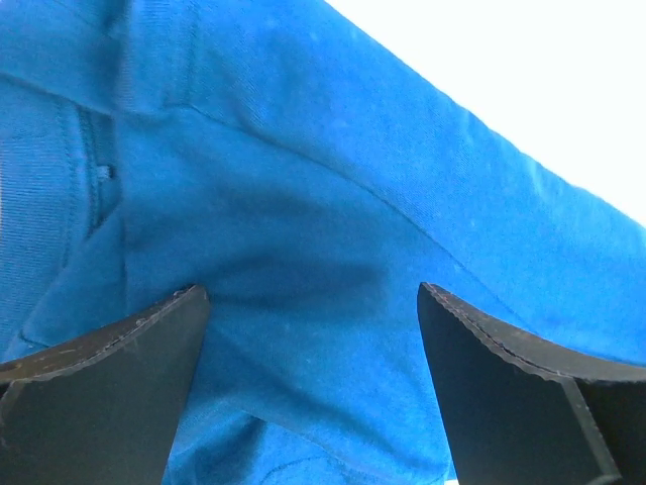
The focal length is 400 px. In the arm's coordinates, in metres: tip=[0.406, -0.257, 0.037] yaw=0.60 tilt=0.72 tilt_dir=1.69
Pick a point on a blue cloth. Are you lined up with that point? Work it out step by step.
Blue cloth: at (303, 152)
Spot straight below the gripper: (299, 280)
Gap right in the picture ≈ 0.003 m
Gap up in the picture ≈ 0.051 m
Picture right, in the arm's axes = (cos(yaw), sin(yaw)) = (cos(0.60), sin(0.60)) = (0.825, 0.565)
Picture up, in the arm's axes = (-sin(yaw), cos(yaw)) = (-0.565, 0.825)
Move = gap right * picture right + gap up * picture up = 0.003 * (0.825, 0.565) + 0.051 * (-0.565, 0.825) = (-0.026, 0.044) m
New position = tip + move = (0.406, -0.257) + (-0.026, 0.044) = (0.380, -0.213) m
Length of the move = sqrt((-0.026)^2 + 0.044^2) = 0.051 m
Lined up (within 0.02 m)? 0.051 >= 0.02, so no
